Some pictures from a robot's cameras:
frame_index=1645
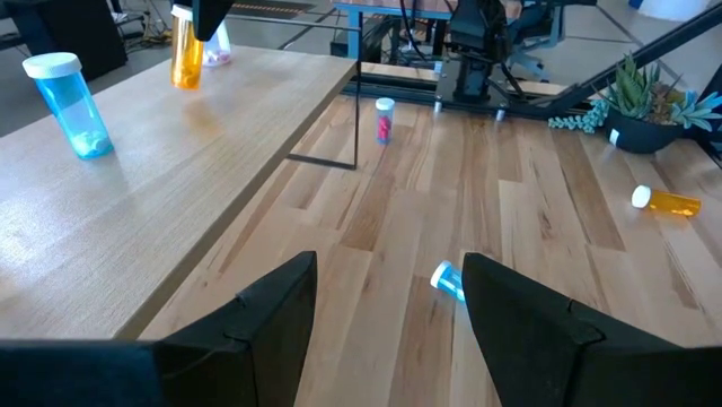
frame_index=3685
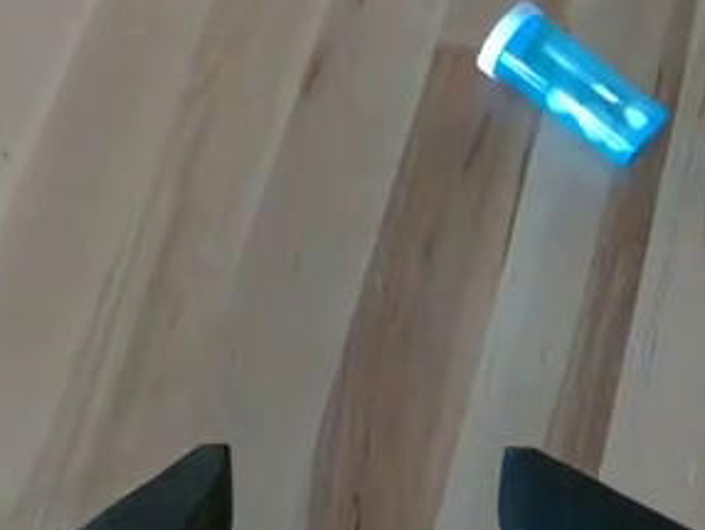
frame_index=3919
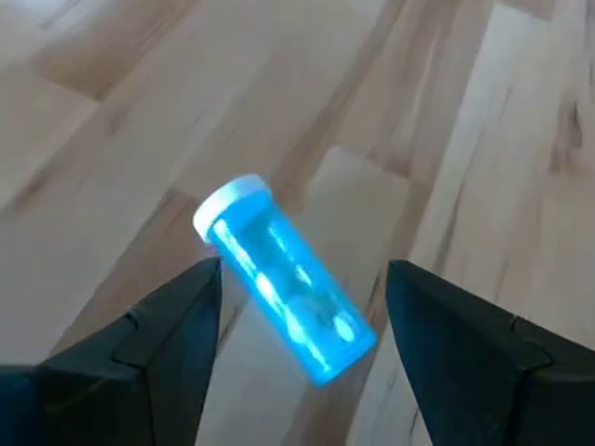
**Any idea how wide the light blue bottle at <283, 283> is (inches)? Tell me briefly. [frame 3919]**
Close to 0.9 in.

